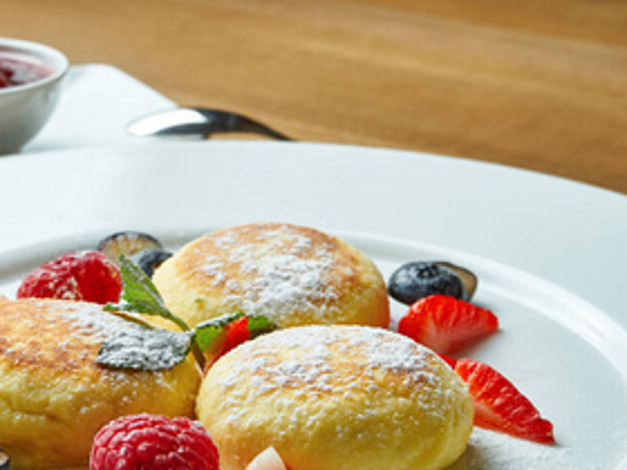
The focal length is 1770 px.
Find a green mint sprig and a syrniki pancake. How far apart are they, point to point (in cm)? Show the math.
Green mint sprig: pixel (162, 339), depth ≈ 37.9 cm
Syrniki pancake: pixel (39, 381), depth ≈ 36.9 cm
Difference in the image plane ≈ 2.7 cm
Depth difference = 37.9 - 36.9 = 1.0 cm
Distance = sqrt(difference in the image plane^2 + depth difference^2) = sqrt(2.7^2 + 1.0^2) = 2.9 cm
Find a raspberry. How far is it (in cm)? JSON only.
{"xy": [155, 468], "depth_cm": 34.1}
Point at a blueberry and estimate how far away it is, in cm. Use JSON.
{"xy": [424, 283], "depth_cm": 43.5}
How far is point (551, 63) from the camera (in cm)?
64.8
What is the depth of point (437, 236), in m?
0.464
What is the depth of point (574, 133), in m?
0.573
